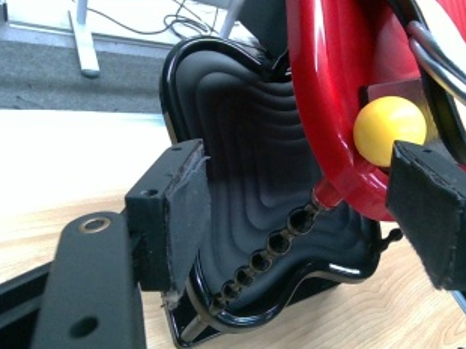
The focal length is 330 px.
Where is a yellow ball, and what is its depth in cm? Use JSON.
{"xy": [390, 121], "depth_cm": 13.9}
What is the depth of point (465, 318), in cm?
61.0
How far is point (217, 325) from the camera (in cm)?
29.6
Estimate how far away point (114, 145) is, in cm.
48.1
